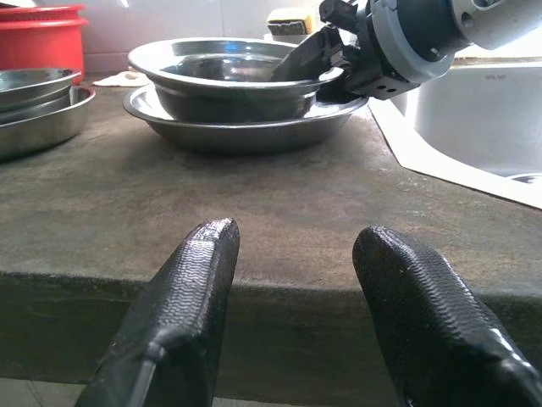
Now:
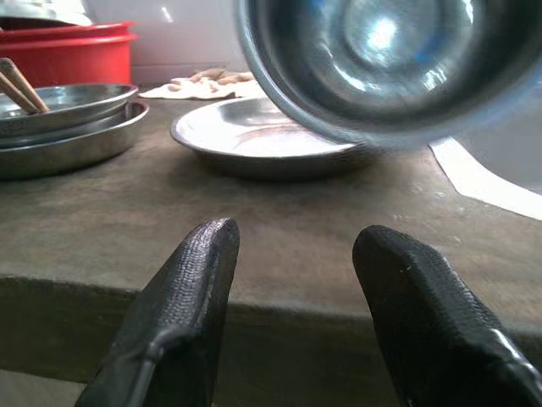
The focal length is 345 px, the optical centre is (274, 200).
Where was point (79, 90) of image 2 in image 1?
[17, 75]
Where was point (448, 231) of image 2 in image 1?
[386, 204]
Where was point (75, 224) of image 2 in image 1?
[5, 213]
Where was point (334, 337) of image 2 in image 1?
[266, 311]
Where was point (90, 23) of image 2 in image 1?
[33, 5]
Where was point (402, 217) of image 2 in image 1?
[344, 193]
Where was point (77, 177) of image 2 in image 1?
[14, 166]
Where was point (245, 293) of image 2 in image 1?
hidden
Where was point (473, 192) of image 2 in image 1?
[416, 167]
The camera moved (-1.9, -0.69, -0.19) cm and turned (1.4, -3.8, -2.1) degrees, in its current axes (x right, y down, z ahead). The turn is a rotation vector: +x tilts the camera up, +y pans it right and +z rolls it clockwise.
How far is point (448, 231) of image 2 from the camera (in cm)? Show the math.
In image 1: (386, 204)
Lens distortion: small
Without the rotation = (386, 204) rotated by (-1.4, 3.8, 2.1) degrees = (412, 217)
Shift in x = 412 - 448 = -36 px
Pixels from centre = 412 - 274 = 138 px
Depth = (focal length * move right - pixels from centre * move ahead) / shift = (345 * (-1.9) - 138 * (-0.19)) / (-36) = (-655.5 - (-26.22)) / (-36) = -629.28 / (-36) = 17.5 cm
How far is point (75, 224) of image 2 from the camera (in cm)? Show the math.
In image 1: (5, 213)
Lens distortion: small
Without the rotation = (5, 213) rotated by (-1.4, 3.8, 2.1) degrees = (39, 212)
Shift in x = 39 - 75 = -36 px
Pixels from centre = 39 - 274 = -235 px
Depth = (focal length * move right - pixels from centre * move ahead) / shift = (345 * (-1.9) - (-235) * (-0.19)) / (-36) = (-655.5 - 44.65) / (-36) = -700.15 / (-36) = 19.4 cm
